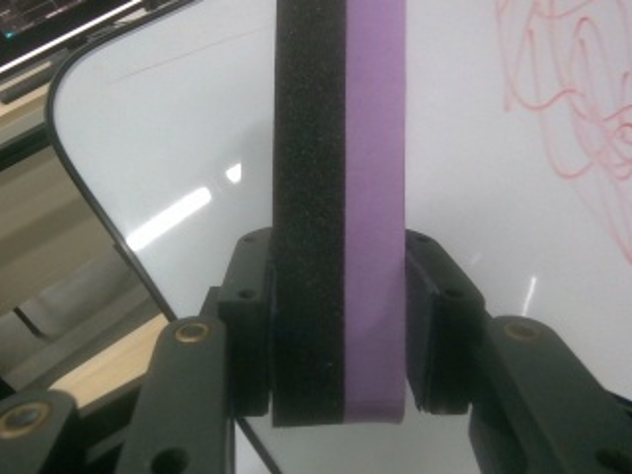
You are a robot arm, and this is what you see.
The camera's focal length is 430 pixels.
Guess how far the spot at pixel 210,34 is from the lens. Report lengths in cm.

17.2 centimetres

Let me check the distance from the spot at pixel 149,95 to the board @ 484,245. Report lengths in cm.

15.1 centimetres

Does the board @ 484,245 or the spot at pixel 105,52 sit farther from the camera?

the board @ 484,245

Please tell me the depth of the spot at pixel 567,113 as seen from the camera. Report lengths in cm.

20.6 centimetres

Does the spot at pixel 149,95 appear closer to the camera than the spot at pixel 546,190 in this picture?

yes

